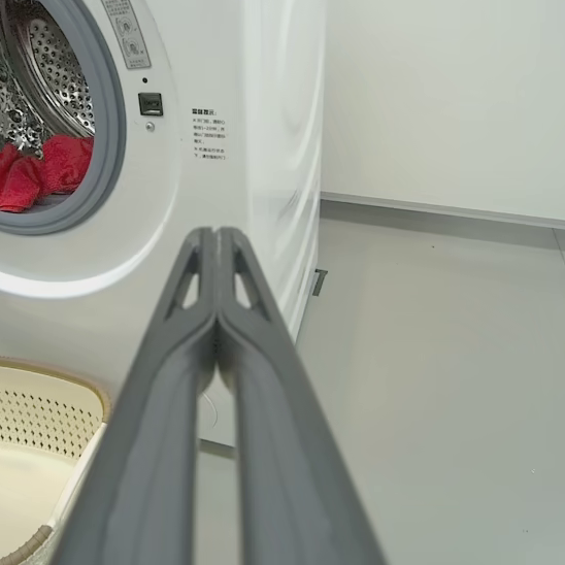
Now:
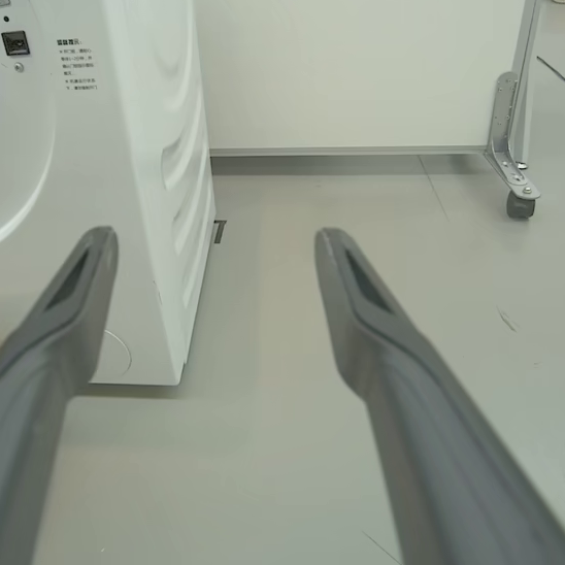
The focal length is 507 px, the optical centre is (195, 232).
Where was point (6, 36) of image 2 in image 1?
[142, 96]
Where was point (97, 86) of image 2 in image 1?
[225, 156]
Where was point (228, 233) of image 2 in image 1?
[328, 285]
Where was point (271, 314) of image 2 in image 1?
[366, 387]
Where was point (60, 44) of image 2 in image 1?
[194, 113]
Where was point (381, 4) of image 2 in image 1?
[534, 63]
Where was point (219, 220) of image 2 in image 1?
[320, 269]
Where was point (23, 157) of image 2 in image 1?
[141, 209]
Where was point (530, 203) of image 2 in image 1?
out of view
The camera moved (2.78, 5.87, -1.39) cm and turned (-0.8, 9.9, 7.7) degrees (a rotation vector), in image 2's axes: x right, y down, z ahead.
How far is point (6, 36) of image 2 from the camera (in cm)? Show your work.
Same point in image 1: (142, 96)
Lens distortion: small
With the camera's turn undone = (142, 96) rotated by (0.8, -9.9, -7.7) degrees = (31, 98)
Shift in y = 98 − 36 = 62 px
Pixels from centre = 98 − 232 = -134 px
Depth = (focal length × move down − pixels from centre × move ahead) / shift = (507 × 5.87 − (-134) × (-1.39)) / 62 = (2976.09 − 186.26) / 62 = 2789.83 / 62 = 45.0 cm
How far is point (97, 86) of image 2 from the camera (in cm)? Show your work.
Same point in image 1: (225, 156)
Lens distortion: small
With the camera's turn undone = (225, 156) rotated by (0.8, -9.9, -7.7) degrees = (126, 151)
Shift in y = 151 − 86 = 65 px
Pixels from centre = 151 − 232 = -81 px
Depth = (focal length × move down − pixels from centre × move ahead) / shift = (507 × 5.87 − (-81) × (-1.39)) / 65 = (2976.09 − 112.59) / 65 = 2863.5 / 65 = 44.1 cm
